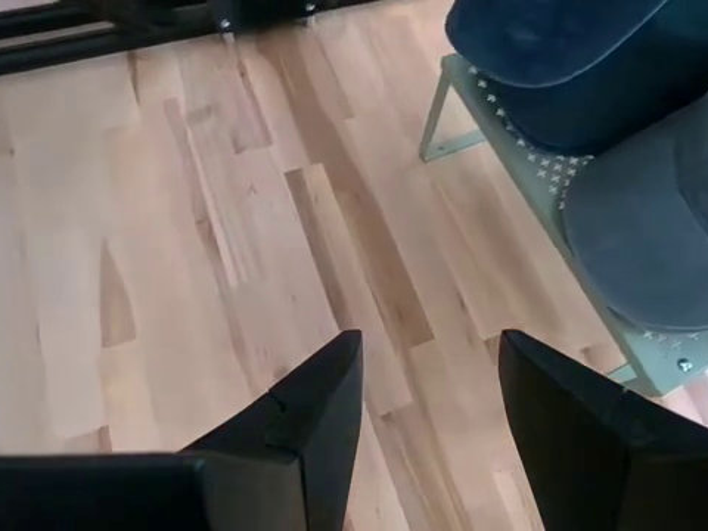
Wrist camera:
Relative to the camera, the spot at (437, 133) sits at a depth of 0.569 metres.
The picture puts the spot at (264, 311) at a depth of 0.483 metres.
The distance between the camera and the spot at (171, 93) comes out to 0.580 metres.
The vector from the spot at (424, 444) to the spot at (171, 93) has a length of 0.484 metres.
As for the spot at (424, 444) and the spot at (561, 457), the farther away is the spot at (424, 444).
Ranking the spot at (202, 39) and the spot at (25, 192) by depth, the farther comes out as the spot at (202, 39).
